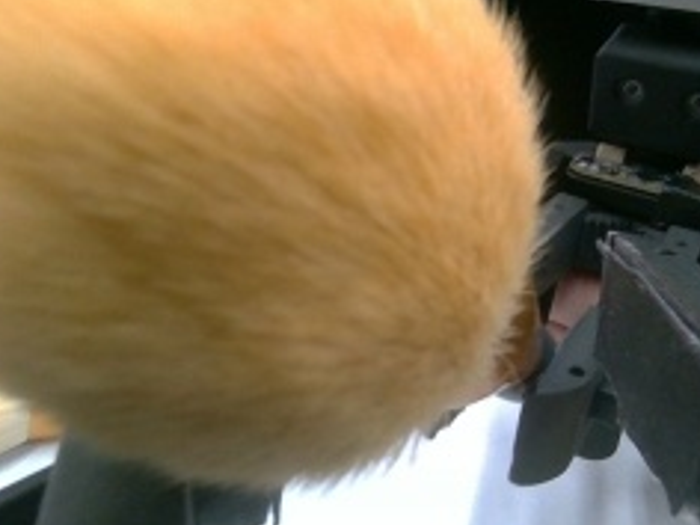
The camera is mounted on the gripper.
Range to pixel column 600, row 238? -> 18.8 centimetres.
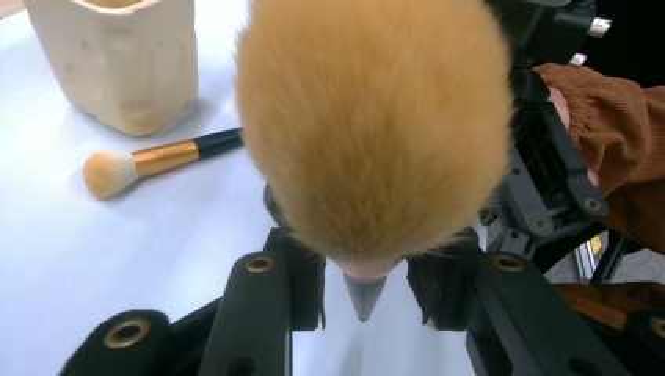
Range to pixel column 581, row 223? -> 13.4 centimetres.
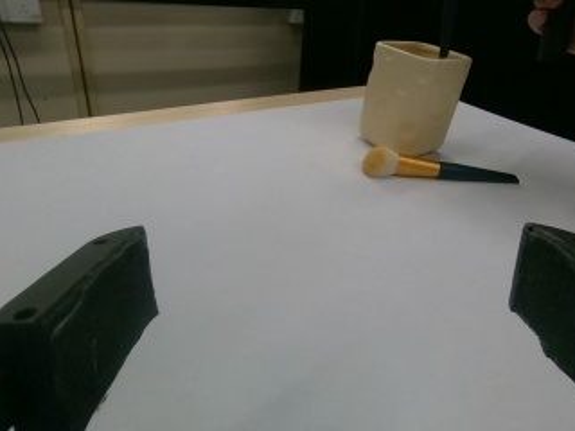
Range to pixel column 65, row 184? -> 31.1 centimetres.
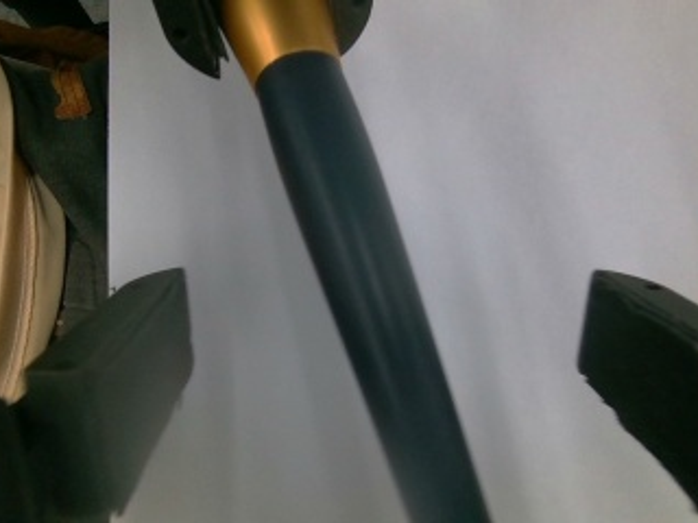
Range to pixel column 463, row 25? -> 17.9 centimetres.
